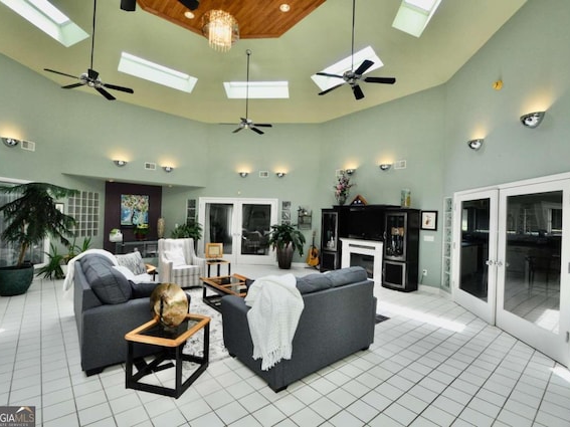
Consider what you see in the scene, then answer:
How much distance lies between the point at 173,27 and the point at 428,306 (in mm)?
6587

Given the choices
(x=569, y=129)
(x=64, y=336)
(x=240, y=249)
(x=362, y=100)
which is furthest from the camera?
(x=240, y=249)

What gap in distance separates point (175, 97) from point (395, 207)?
6055 millimetres

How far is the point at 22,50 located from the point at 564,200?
8.49 metres

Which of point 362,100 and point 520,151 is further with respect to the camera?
point 362,100

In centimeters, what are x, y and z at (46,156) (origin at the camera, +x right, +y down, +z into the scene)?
(-506, -122, 590)

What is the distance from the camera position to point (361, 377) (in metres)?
2.49

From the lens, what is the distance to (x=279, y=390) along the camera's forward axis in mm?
2271

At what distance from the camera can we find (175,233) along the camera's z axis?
26.1ft

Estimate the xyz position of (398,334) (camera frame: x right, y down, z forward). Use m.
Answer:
(1.48, 1.56, 3.43)

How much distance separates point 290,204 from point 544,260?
571cm

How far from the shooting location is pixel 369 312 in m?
2.93

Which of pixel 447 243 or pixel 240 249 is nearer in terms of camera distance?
pixel 447 243

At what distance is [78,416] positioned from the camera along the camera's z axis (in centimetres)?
197

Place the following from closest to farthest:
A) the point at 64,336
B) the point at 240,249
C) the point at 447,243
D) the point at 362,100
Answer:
the point at 64,336 < the point at 447,243 < the point at 362,100 < the point at 240,249

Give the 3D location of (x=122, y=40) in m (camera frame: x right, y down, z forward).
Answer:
(-3.04, -3.24, 5.13)

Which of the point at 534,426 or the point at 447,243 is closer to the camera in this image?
the point at 534,426

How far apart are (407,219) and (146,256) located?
7107 millimetres

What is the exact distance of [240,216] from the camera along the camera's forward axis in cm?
813

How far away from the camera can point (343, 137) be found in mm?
7208

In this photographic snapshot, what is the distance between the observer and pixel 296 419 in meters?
1.96

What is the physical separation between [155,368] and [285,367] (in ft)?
4.16

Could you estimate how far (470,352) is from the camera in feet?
9.82
